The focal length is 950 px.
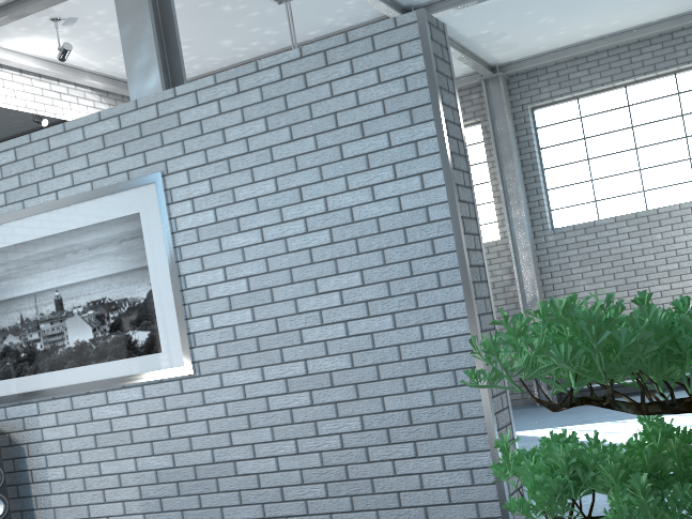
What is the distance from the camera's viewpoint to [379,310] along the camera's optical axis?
423cm

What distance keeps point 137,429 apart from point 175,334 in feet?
1.83

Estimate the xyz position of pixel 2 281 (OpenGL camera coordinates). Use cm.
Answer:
(-187, -12, -514)

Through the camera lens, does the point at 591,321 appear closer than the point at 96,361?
Yes

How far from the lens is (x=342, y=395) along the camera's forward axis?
4.30 metres

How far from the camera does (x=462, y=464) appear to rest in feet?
13.3

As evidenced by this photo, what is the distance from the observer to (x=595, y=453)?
0.80m

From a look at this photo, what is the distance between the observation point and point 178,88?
15.4 ft

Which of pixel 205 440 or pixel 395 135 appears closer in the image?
pixel 395 135

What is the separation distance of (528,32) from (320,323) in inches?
263

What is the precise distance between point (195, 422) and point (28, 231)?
55.5 inches

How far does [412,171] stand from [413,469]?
1308 millimetres

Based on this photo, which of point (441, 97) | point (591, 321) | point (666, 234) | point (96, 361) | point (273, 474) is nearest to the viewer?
point (591, 321)

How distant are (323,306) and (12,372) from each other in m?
1.92

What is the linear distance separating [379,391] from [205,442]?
970mm

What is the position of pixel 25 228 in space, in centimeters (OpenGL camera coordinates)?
(-172, 16, -507)

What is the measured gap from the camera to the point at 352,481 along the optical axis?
4.28m

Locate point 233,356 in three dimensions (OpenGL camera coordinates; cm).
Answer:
(-54, -47, -455)

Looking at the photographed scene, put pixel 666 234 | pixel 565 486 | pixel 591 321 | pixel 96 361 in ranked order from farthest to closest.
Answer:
pixel 666 234
pixel 96 361
pixel 565 486
pixel 591 321

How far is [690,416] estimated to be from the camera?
8.11 metres

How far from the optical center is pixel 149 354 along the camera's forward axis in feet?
15.5

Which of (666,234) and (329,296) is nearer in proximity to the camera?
(329,296)

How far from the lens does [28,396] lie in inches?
199
